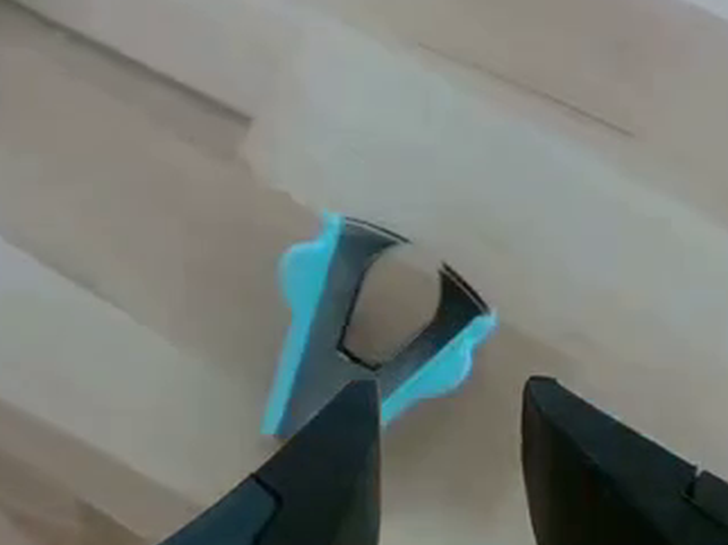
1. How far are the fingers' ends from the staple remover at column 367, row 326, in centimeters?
6.9 centimeters
